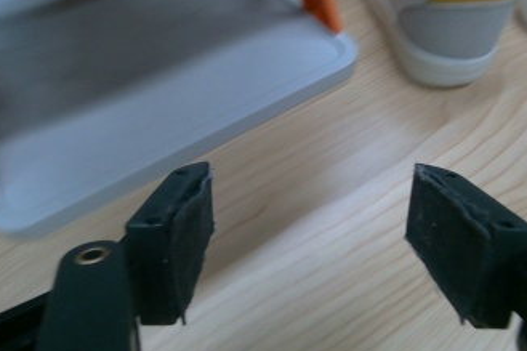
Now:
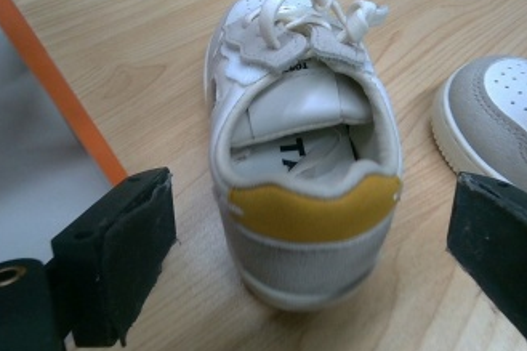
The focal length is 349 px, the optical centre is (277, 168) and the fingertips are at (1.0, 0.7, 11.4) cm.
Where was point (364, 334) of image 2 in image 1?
[484, 102]
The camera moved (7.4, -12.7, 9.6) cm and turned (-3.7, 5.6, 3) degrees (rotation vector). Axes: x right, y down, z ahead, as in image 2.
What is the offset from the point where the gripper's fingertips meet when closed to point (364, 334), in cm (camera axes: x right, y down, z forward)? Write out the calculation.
In image 1: (484, 102)
Lens distortion: small
Without the rotation = (484, 102) rotated by (3.7, -5.6, -3) degrees = (439, 73)
Parallax in y = 73 - 334 = -261 px
Pixels from centre = 73 - 168 = -95 px
Depth = (focal length * move down - pixels from centre * move ahead) / parallax = (349 * (-12.7) - (-95) * 9.6) / (-261) = (-4432.3 - (-912)) / (-261) = -3520.3 / (-261) = 13.5 cm
Right of the camera = (x - centre x) * depth / focal length = (364 - 277) * 13.5 / 349 = 3.4 cm
Down from the camera = (y - centre y) * depth / focal length = (334 - 168) * 13.5 / 349 = 6.4 cm
Offset = (right, down, depth) - fingertips = (3.4, 6.4, 13.5) - (1.0, 0.7, 11.4) = (2.4, 5.7, 2.1) cm
Would the fingertips close on that exact spot? no
